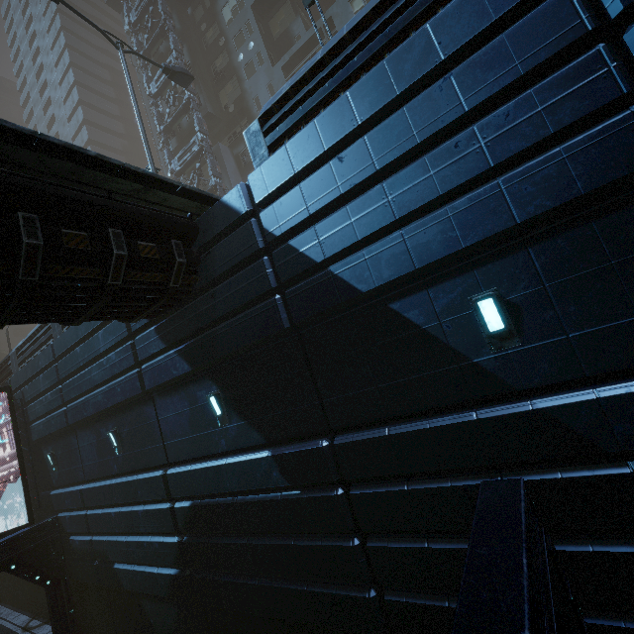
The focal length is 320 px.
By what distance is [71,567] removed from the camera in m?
13.1

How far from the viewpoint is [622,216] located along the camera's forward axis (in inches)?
159

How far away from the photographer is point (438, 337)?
5.29 metres

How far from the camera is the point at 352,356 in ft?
20.1

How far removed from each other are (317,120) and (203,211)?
151 inches

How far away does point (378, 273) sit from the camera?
5.57 meters

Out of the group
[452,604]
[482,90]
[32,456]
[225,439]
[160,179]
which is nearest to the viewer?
[482,90]

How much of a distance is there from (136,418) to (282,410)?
246 inches

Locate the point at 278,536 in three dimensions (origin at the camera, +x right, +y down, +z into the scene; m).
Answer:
(-0.87, 4.99, 7.20)

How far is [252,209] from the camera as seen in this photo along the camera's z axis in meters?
7.17

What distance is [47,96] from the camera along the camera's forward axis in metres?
45.9

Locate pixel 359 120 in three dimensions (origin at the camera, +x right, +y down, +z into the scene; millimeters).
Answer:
(750, -3501, 5645)

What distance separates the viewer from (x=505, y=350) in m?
4.78

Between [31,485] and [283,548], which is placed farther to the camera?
[31,485]

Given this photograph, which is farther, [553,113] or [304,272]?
[304,272]

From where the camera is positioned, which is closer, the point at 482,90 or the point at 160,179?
the point at 482,90

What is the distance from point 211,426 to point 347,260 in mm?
5784

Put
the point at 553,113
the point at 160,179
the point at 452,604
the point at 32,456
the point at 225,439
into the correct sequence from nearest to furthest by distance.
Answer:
the point at 553,113
the point at 452,604
the point at 160,179
the point at 225,439
the point at 32,456

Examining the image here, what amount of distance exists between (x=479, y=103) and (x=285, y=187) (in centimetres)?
367

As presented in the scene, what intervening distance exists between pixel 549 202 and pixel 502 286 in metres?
1.24

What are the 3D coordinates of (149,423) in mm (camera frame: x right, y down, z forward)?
(-5297, 3359, 10000)

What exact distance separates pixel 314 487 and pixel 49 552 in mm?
14070

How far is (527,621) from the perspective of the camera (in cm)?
249
